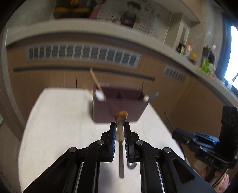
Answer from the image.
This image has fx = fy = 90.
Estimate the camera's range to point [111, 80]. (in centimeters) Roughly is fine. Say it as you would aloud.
Forty-seven centimetres.
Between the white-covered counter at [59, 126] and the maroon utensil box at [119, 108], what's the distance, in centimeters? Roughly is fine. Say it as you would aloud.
Twenty centimetres.
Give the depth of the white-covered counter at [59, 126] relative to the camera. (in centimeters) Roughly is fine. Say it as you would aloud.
Twenty-four centimetres.
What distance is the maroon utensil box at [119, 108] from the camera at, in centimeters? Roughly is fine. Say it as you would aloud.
Twenty-eight centimetres.
